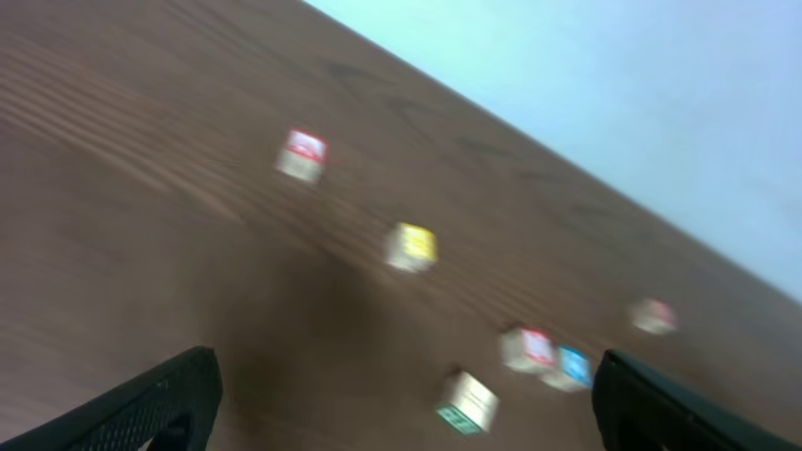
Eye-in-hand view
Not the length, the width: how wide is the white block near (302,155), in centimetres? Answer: 3.7 centimetres
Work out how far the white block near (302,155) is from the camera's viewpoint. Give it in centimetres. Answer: 36.0 centimetres
